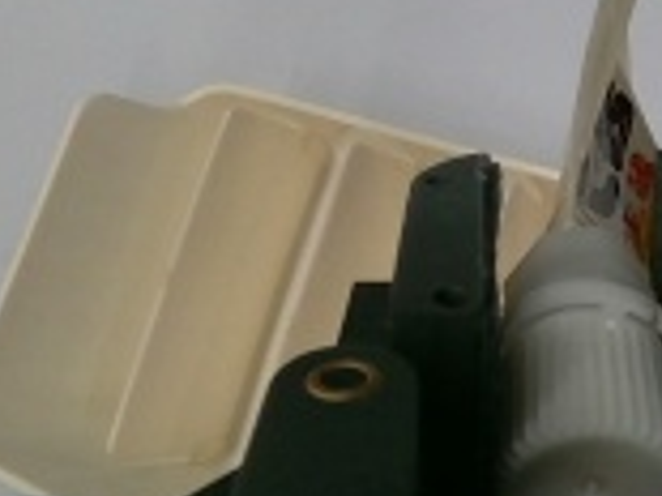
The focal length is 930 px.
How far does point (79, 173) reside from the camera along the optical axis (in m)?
0.32

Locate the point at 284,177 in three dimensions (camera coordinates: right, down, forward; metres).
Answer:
(-0.016, -0.027, 0.356)

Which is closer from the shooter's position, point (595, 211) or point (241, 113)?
point (595, 211)

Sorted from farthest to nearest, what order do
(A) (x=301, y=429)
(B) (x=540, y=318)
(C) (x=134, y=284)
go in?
(C) (x=134, y=284) → (B) (x=540, y=318) → (A) (x=301, y=429)

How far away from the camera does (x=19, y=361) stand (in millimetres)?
327

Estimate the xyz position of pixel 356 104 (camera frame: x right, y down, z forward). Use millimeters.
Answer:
(11, -58, 374)

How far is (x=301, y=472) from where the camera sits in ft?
0.21

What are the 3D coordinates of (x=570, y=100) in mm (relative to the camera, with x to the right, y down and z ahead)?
(88, -54, 332)

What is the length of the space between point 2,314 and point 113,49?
0.16 meters

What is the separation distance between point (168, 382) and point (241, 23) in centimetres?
15.8

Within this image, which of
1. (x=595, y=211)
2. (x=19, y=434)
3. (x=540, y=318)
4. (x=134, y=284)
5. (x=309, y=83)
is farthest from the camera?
(x=309, y=83)

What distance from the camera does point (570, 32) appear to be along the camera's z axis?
1.099 ft

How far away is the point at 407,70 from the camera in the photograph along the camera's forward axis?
36.5 centimetres

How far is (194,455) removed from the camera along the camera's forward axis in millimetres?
361

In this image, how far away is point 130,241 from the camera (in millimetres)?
346

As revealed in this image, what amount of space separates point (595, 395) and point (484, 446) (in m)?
0.01

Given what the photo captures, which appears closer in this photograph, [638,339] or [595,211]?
[638,339]

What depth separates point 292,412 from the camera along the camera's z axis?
72mm

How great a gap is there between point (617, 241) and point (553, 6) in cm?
25.4

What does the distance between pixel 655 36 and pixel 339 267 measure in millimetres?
140

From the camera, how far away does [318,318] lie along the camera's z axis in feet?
1.02

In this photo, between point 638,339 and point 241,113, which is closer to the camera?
point 638,339

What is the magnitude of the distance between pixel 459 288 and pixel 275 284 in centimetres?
28.8
